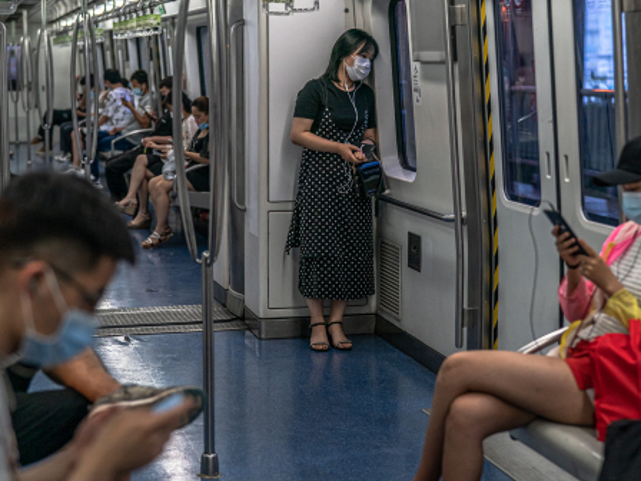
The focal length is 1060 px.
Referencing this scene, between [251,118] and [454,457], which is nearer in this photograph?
[454,457]

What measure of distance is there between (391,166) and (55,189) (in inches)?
186

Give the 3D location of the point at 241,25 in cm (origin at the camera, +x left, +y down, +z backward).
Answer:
(50, -135, -661)

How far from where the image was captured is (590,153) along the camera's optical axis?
13.9 feet

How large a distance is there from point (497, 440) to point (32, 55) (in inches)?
446

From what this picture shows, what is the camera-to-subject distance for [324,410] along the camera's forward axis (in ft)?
16.7

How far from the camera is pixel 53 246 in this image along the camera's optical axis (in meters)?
1.57

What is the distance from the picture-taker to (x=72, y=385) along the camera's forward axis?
2.99 meters

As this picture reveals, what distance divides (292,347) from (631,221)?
3127 mm

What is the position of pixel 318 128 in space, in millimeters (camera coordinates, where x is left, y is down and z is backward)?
(12, -640, -6009)

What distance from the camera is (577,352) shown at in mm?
3316

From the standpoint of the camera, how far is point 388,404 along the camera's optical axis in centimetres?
517

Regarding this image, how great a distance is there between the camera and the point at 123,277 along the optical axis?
27.7ft

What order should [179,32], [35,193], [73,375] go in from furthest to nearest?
[179,32]
[73,375]
[35,193]

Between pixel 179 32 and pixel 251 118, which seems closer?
pixel 179 32

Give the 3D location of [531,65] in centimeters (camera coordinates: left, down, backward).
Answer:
(-92, -77, -462)

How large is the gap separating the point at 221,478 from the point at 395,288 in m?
2.31

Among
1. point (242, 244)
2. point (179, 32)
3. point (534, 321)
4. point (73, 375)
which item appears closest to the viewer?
point (73, 375)

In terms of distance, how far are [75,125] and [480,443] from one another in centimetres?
669

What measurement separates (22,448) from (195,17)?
879cm

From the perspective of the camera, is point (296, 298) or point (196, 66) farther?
point (196, 66)

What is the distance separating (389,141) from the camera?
626 cm

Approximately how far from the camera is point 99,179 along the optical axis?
48.1ft
